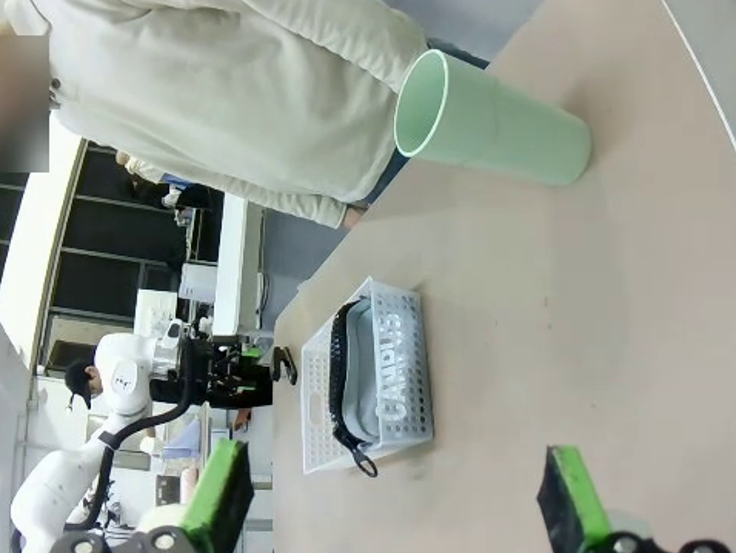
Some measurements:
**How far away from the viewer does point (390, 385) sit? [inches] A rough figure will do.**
That's 24 inches.

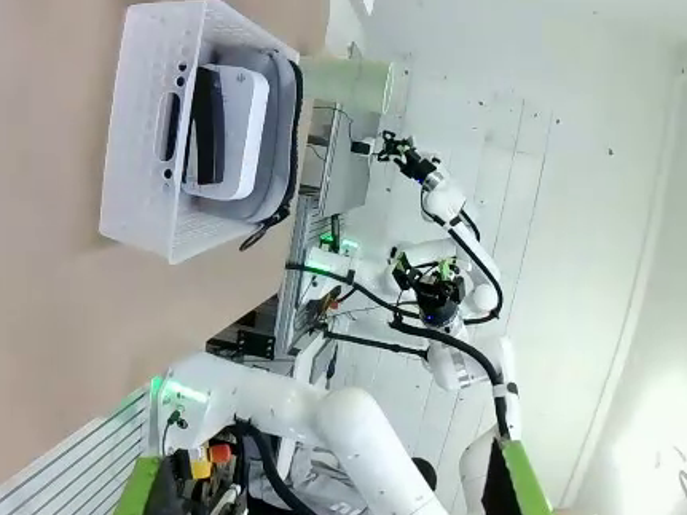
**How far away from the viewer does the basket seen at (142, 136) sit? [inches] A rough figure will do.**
That's 17 inches.

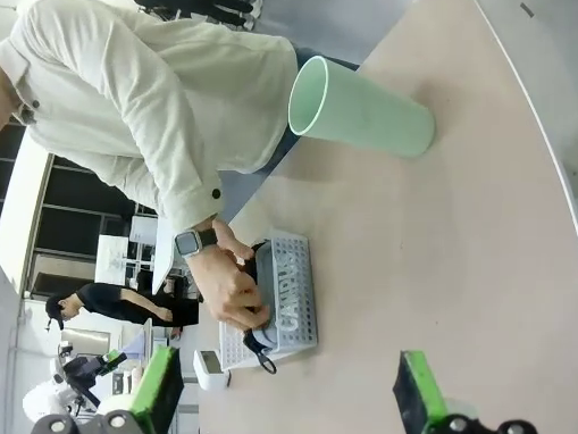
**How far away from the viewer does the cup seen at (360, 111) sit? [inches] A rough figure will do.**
That's 15 inches.

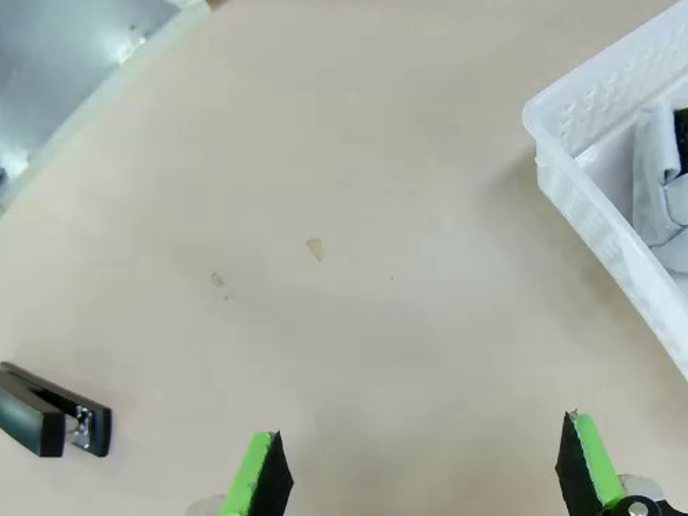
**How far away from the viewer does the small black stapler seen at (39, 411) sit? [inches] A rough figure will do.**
That's 9 inches.

